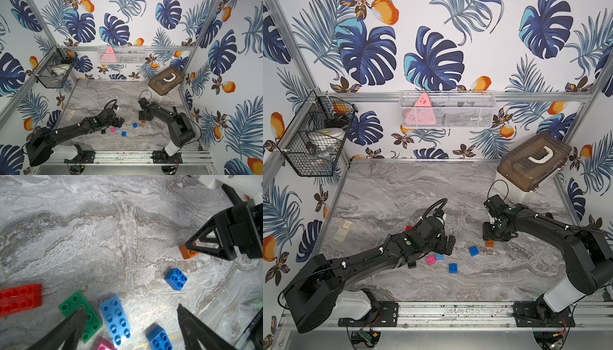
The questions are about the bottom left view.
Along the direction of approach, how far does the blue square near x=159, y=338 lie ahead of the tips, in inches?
1.1
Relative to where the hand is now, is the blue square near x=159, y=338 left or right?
right
